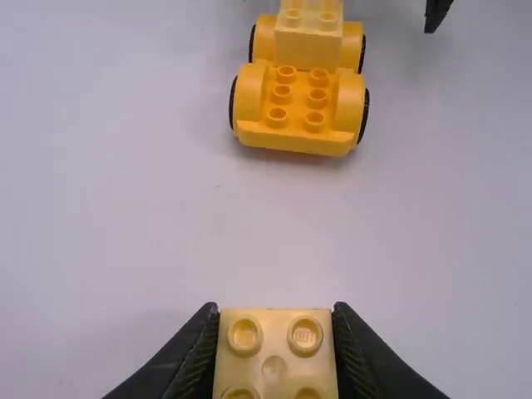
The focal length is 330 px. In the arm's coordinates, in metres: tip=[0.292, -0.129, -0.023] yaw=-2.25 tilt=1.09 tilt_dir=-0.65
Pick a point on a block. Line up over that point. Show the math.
Block: at (275, 365)
Where the gripper would land: (274, 320)
Error right in the picture ≈ 0.000 m
Error up in the picture ≈ -0.013 m
Picture right, in the arm's axes = (cos(yaw), sin(yaw)) = (cos(-2.25), sin(-2.25)) = (-0.628, -0.778)
Picture up, in the arm's axes = (-sin(yaw), cos(yaw)) = (0.778, -0.628)
Move = error right × picture right + error up × picture up = 0.000 × (-0.628, -0.778) + (-0.013) × (0.778, -0.628) = (-0.010, 0.008) m
New position = tip + move = (0.292, -0.129) + (-0.010, 0.008) = (0.282, -0.121) m
Distance to move = √((-0.010)² + 0.008²) = 0.013 m
Lined up already (within 0.02 m)? 0.013 < 0.02, so yes
